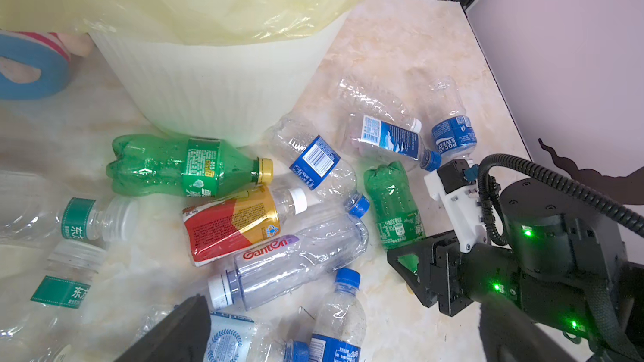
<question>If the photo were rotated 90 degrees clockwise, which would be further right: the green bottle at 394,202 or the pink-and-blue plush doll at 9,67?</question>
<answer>the pink-and-blue plush doll</answer>
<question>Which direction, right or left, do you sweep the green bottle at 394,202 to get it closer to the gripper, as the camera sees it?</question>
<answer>left</answer>
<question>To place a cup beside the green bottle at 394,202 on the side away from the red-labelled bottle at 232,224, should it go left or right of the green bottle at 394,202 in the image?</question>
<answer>right</answer>
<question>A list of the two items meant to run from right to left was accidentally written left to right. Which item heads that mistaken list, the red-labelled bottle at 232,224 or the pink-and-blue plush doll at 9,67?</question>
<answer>the pink-and-blue plush doll</answer>
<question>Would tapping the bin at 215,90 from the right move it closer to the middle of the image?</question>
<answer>no</answer>
